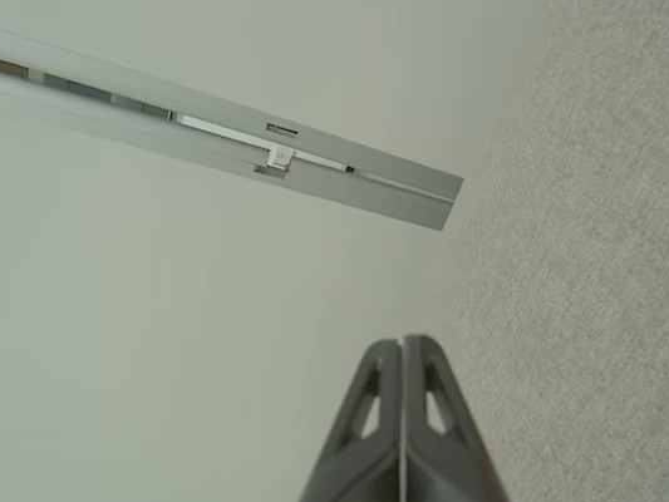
[request] Less than 40 cm from the camera: is that where the point at (x=157, y=240) is?
[reply] Nope
[request] How far from the camera would you say the point at (x=68, y=404) is?
[reply] 91.2 cm
[request] I wonder if the point at (x=203, y=334) is further away from the camera than the point at (x=576, y=304).
[reply] Yep
[request] Is the point at (x=512, y=451) further away from the camera than the point at (x=134, y=191)?
[reply] Nope
[request] Please verify whether the lens is less than 40 cm from the point at (x=124, y=4).
[reply] Nope
